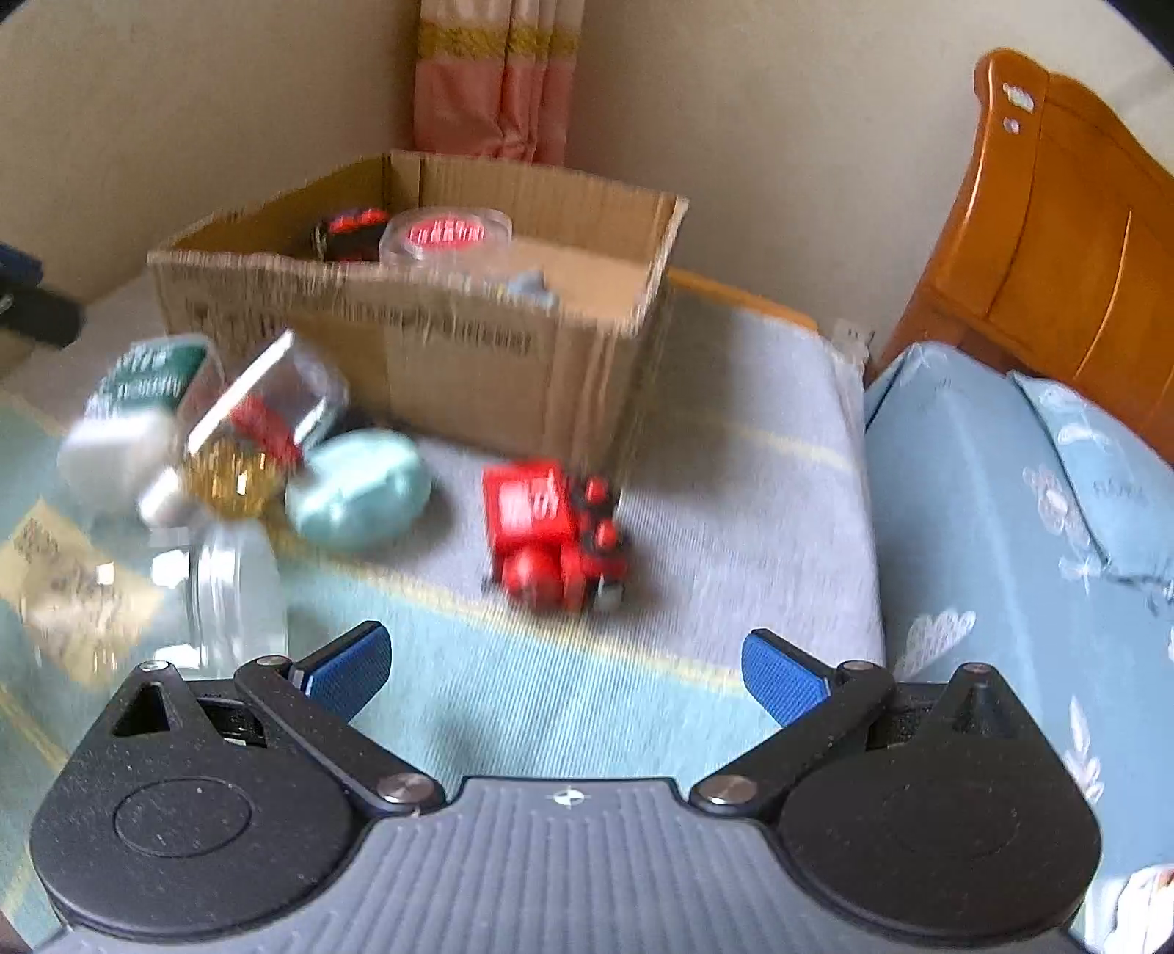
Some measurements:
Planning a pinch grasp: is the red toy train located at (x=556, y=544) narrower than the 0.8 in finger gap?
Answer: no
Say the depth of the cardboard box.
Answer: around 8.2 in
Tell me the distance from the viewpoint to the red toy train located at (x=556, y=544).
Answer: around 7.4 in
